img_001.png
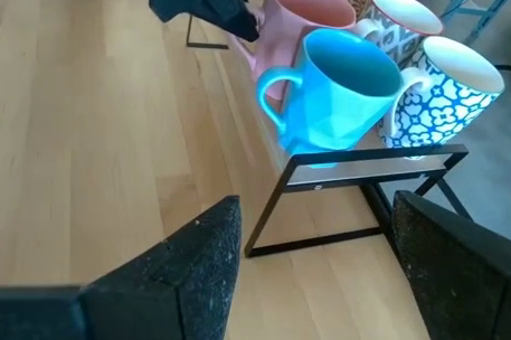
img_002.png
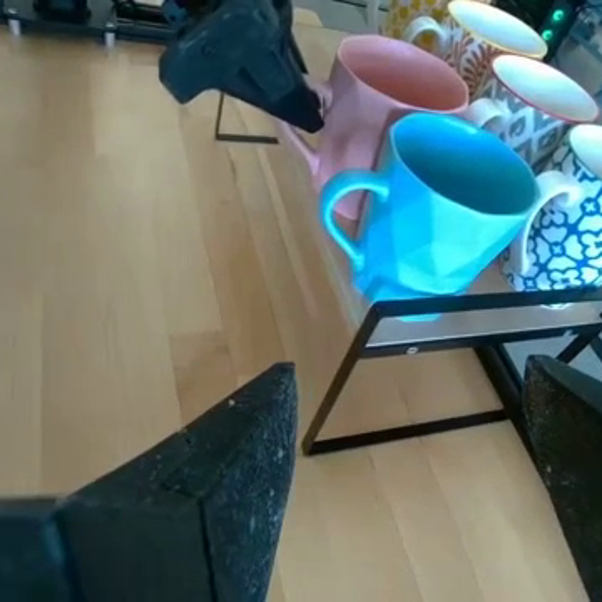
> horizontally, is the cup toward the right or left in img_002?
Right.
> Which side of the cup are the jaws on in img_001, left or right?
Left.
